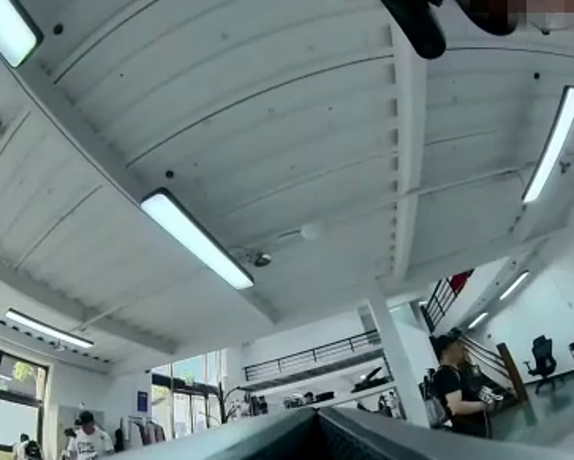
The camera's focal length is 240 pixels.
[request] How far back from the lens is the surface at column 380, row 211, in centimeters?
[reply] 181.1 cm.
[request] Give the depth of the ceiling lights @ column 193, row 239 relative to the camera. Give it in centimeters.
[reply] 129.2 cm.
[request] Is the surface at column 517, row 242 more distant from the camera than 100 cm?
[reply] Yes.
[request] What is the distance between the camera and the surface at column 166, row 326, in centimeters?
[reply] 239.9 cm.
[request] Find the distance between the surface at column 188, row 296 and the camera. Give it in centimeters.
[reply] 211.6 cm.
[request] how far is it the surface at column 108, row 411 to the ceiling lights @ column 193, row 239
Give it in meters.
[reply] 3.337 m.
